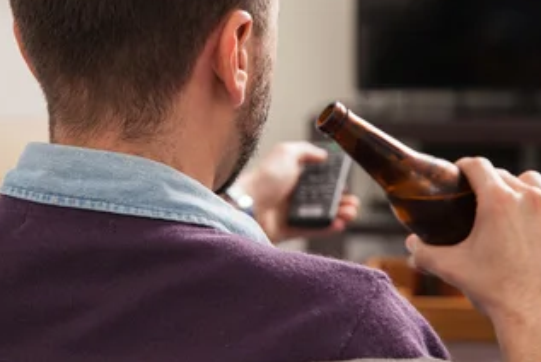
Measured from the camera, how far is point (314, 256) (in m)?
0.88

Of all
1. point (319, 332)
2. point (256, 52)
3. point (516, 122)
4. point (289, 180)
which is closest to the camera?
point (319, 332)

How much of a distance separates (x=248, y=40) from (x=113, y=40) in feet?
0.37

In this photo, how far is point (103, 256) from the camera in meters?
0.88

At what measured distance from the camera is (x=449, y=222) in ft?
4.04

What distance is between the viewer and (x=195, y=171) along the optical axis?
1011 mm

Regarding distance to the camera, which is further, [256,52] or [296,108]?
[296,108]

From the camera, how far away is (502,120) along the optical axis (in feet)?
11.7

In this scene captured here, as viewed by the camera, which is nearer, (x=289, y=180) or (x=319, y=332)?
(x=319, y=332)

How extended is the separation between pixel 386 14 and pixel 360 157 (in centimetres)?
261

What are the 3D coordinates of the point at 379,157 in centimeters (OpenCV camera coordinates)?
(10, -2, 120)

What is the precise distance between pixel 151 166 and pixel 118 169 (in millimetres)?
24

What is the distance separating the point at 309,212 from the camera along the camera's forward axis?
1609 mm

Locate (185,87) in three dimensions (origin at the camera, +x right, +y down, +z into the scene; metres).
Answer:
(-0.07, -0.07, 0.99)

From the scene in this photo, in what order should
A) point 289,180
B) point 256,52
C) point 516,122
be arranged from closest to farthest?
point 256,52 → point 289,180 → point 516,122

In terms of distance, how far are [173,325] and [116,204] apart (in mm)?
102

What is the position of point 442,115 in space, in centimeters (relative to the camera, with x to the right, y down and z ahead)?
(51, -19, 367)

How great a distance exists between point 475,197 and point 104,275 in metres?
0.45

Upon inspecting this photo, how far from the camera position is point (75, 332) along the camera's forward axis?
0.87m

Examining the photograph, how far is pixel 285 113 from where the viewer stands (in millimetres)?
4156

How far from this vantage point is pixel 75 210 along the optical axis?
0.91 meters

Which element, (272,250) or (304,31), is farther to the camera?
(304,31)

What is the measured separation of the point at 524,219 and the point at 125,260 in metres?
0.39
